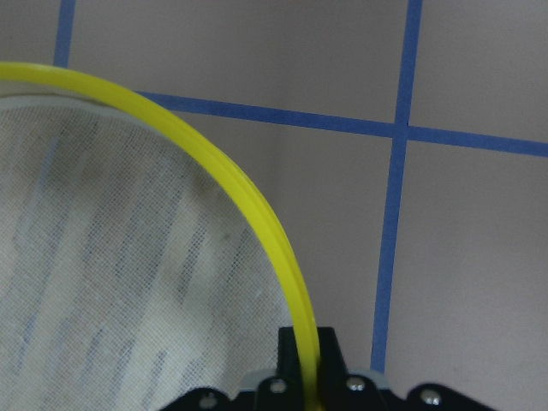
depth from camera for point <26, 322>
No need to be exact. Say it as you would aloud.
seventeen centimetres
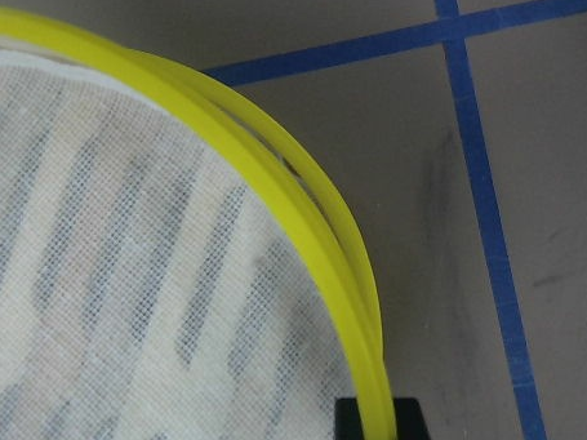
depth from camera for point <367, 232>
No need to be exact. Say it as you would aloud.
twenty-six centimetres
